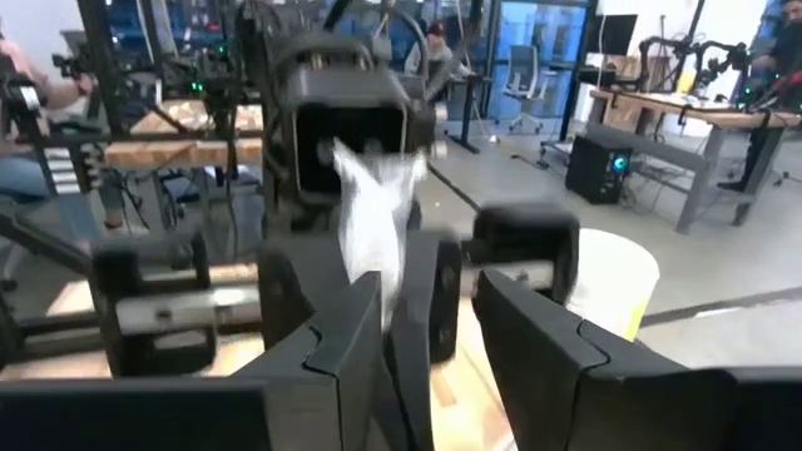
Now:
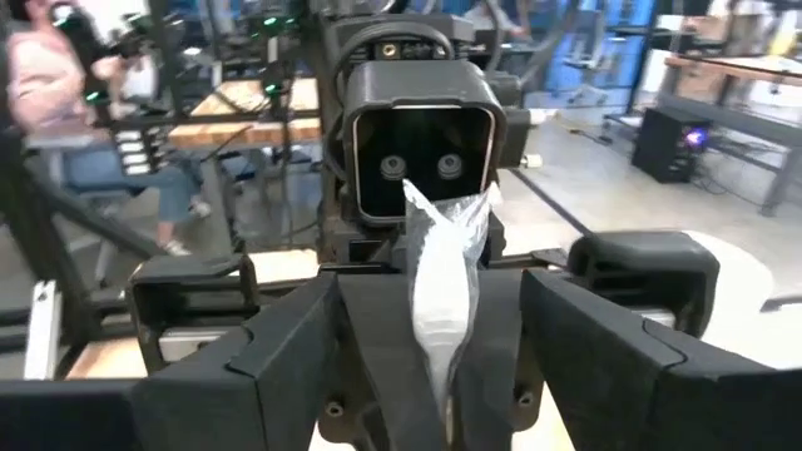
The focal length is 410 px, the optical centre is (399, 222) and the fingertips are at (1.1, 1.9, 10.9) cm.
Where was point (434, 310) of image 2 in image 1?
[369, 252]
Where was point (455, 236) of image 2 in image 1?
[381, 197]
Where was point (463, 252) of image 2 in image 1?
[391, 211]
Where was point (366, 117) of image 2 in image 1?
[301, 114]
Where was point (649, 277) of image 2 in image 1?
[534, 239]
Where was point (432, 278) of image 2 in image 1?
[363, 226]
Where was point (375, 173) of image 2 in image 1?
[312, 157]
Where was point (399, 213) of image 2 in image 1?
[333, 190]
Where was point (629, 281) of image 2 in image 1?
[519, 242]
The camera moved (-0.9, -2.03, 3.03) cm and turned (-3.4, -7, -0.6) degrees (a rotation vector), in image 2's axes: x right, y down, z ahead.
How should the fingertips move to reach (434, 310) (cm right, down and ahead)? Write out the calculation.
Same point in image 1: (369, 252)
Lens distortion: small
Corrected for the turn = (369, 252) rotated by (3.4, 7, 0.6) degrees = (419, 228)
Parallax in y = 228 − 310 = -82 px
Pixels from centre = 228 − 222 = 6 px
Depth = (focal length × move down − pixels from centre × move ahead) / parallax = (410 × (-2.03) − 6 × 3.03) / (-82) = (-832.3 − 18.18) / (-82) = -850.48 / (-82) = 10.4 cm
Right of the camera = (x − centre x) × depth / focal length = (434 − 399) × 10.4 / 410 = 0.9 cm
Down from the camera = (y − centre y) × depth / focal length = (310 − 222) × 10.4 / 410 = 2.2 cm
From the fingertips = (right, down, depth) − fingertips = (0.9, 2.2, 10.4) − (1.1, 1.9, 10.9) = (-0.2, 0.3, -0.5) cm
If I closed now, would that point be between the fingertips? yes
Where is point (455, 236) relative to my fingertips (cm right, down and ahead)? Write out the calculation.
Same point in image 1: (381, 197)
Lens distortion: small
Corrected for the turn = (381, 197) rotated by (3.4, 7, 0.6) degrees = (432, 172)
Parallax in y = 172 − 236 = -64 px
Pixels from centre = 172 − 222 = -50 px
Depth = (focal length × move down − pixels from centre × move ahead) / parallax = (410 × (-2.03) − (-50) × 3.03) / (-64) = (-832.3 − (-151.5)) / (-64) = -680.8 / (-64) = 10.6 cm
Right of the camera = (x − centre x) × depth / focal length = (455 − 399) × 10.6 / 410 = 1.4 cm
Down from the camera = (y − centre y) × depth / focal length = (236 − 222) × 10.6 / 410 = 0.4 cm
From the fingertips = (right, down, depth) − fingertips = (1.4, 0.4, 10.6) − (1.1, 1.9, 10.9) = (0.3, -1.5, -0.3) cm
If I closed now, would that point be between the fingertips? maybe
